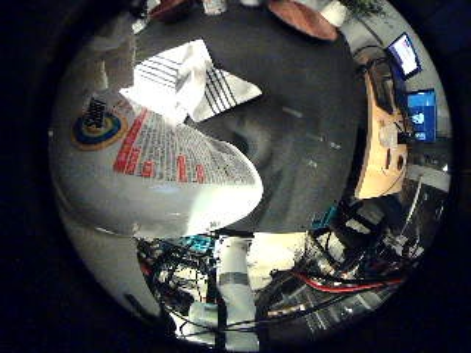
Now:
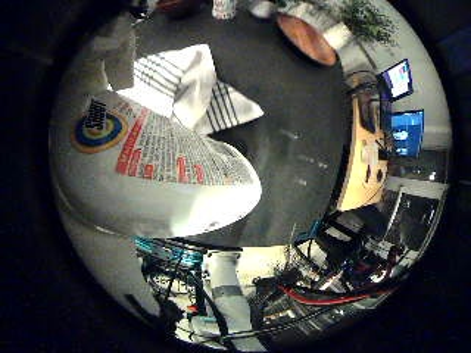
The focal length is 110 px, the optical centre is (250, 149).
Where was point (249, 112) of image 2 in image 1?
[247, 92]
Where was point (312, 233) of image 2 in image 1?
[327, 221]
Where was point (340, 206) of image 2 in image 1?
[358, 194]
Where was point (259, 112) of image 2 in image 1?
[257, 92]
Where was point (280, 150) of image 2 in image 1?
[285, 130]
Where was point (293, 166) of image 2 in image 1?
[301, 146]
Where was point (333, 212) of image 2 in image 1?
[354, 203]
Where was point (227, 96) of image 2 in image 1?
[223, 80]
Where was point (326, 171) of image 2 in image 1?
[339, 152]
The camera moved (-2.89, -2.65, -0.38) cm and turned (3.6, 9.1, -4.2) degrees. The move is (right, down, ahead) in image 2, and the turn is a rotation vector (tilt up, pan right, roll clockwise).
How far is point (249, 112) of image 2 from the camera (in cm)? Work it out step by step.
Same point in image 1: (247, 92)
Lens distortion: small
Without the rotation = (247, 92) rotated by (-3.6, -9.1, 4.2) degrees = (234, 99)
Parallax in x = 234 - 249 = -15 px
Pixels from centre = 234 - 250 = -16 px
Depth = (focal length * move right - pixels from centre * move ahead) / parallax = (110 * (-2.89) - (-16) * (-0.38)) / (-15) = (-317.9 - 6.08) / (-15) = -323.98 / (-15) = 21.6 cm
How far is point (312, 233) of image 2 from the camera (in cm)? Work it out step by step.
Same point in image 1: (327, 221)
Lens distortion: too large to triangulate
Depth by eye ~ 31.0 cm
